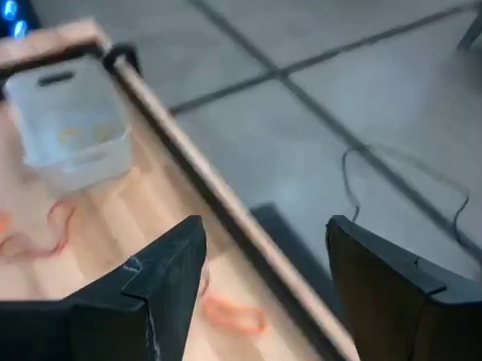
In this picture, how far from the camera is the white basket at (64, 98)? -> Roughly 55.5 centimeters.
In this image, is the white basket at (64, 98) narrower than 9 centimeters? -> No
